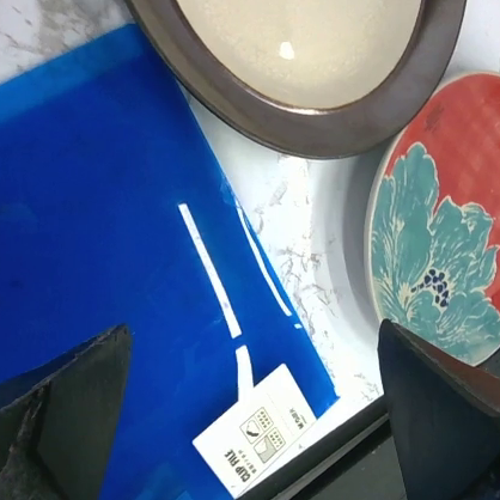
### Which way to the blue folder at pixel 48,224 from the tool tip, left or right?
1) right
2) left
2)

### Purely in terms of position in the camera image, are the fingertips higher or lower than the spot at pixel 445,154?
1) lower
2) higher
1)

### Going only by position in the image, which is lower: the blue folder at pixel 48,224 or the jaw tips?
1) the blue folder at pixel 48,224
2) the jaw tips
2)

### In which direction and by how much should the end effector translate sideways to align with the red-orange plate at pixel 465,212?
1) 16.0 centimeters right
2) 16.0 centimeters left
1)

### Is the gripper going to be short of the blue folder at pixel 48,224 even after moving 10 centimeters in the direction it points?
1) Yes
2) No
2)

